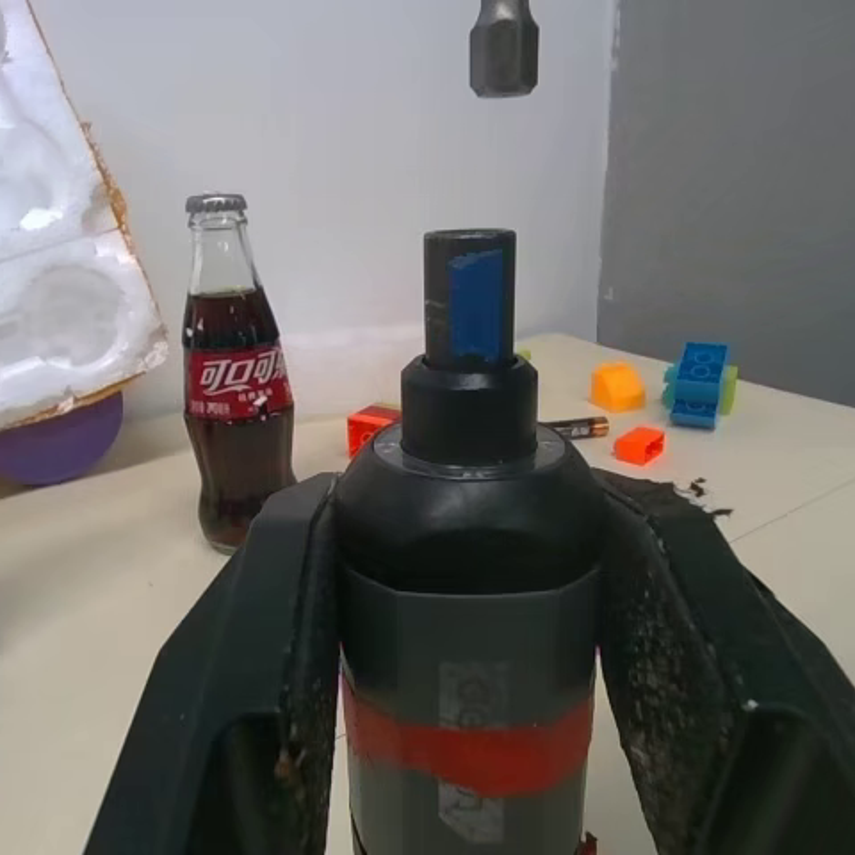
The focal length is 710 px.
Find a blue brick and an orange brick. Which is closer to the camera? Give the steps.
Blue brick: at (700, 366), depth ≈ 51.8 cm
Orange brick: at (642, 444), depth ≈ 45.6 cm
Comparison: 45.6 < 51.8
Closer: orange brick
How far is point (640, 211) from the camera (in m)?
0.778
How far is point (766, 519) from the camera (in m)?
0.382
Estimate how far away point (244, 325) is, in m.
0.351
